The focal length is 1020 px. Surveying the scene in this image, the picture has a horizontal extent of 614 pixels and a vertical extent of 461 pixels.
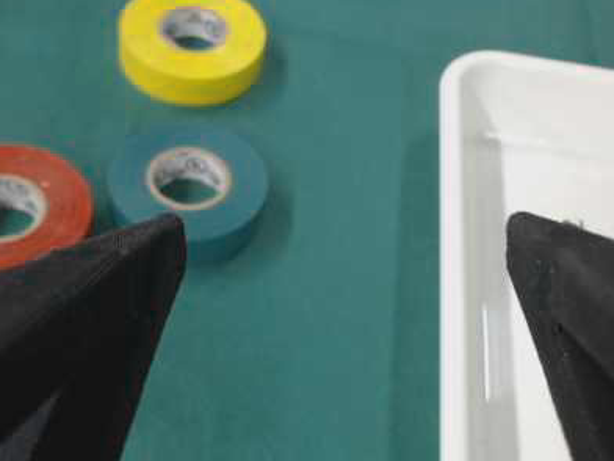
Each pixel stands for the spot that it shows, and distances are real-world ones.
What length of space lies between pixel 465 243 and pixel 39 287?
1.065 ft

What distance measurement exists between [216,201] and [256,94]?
8.6 cm

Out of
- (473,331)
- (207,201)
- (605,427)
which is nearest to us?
(605,427)

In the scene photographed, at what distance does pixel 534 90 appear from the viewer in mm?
489

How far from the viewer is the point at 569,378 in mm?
129

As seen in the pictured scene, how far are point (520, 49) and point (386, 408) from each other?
245mm

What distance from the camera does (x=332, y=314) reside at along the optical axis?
1.423ft

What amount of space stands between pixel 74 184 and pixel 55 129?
0.167 ft

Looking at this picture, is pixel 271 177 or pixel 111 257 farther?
pixel 271 177

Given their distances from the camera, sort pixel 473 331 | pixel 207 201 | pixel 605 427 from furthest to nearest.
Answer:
pixel 207 201 > pixel 473 331 > pixel 605 427

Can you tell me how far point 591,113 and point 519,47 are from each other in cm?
8.1

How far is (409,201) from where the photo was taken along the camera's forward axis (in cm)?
47.8

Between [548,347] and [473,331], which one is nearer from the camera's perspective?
[548,347]

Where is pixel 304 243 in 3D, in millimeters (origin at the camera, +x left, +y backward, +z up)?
(1, -454, -6)

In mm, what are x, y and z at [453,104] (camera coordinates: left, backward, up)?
(-67, -464, 58)

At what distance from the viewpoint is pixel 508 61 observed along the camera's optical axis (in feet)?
1.583

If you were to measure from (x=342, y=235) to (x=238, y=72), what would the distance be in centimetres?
9.8

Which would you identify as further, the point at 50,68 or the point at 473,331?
the point at 50,68

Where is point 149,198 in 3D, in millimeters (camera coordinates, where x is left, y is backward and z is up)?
(67, -441, 14)

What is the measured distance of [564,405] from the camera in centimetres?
13.1

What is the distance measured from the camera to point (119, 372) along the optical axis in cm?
13.4

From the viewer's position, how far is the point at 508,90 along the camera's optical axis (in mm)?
491

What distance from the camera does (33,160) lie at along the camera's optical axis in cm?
44.2
